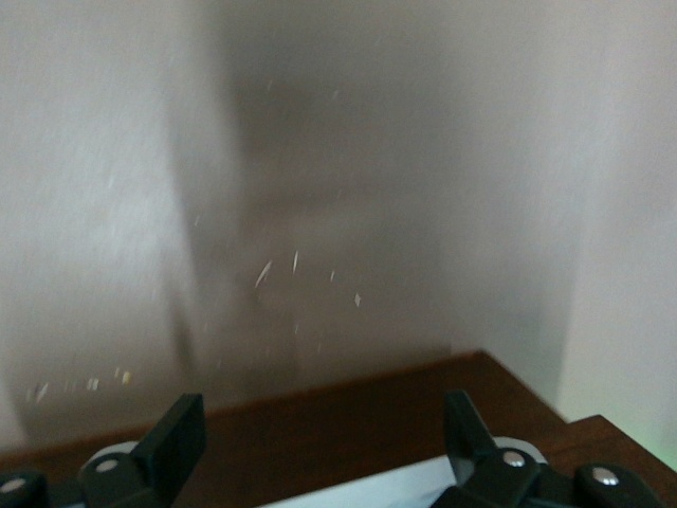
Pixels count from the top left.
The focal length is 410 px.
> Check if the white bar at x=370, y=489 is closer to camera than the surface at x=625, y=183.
yes
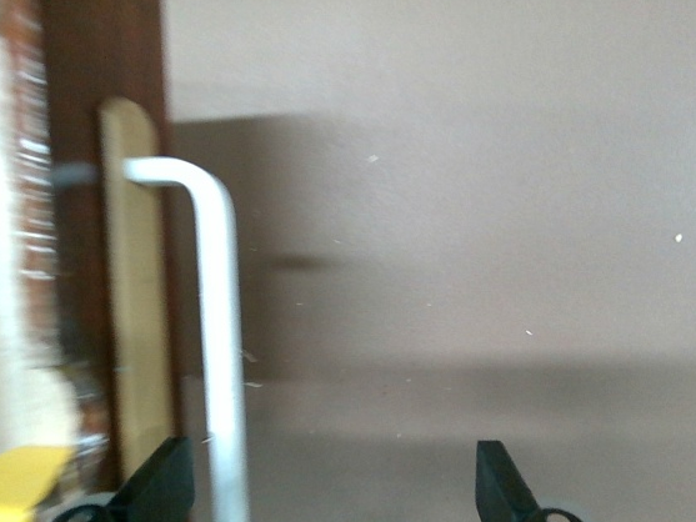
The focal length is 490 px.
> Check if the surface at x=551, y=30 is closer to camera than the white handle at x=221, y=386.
no
